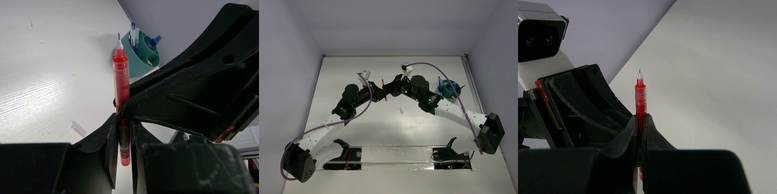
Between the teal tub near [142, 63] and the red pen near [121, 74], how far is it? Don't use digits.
four hundred fourteen millimetres
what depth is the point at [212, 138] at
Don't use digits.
one hundred thirty millimetres
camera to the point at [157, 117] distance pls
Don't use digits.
one hundred nineteen millimetres
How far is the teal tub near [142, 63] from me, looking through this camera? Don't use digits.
four hundred ninety-one millimetres
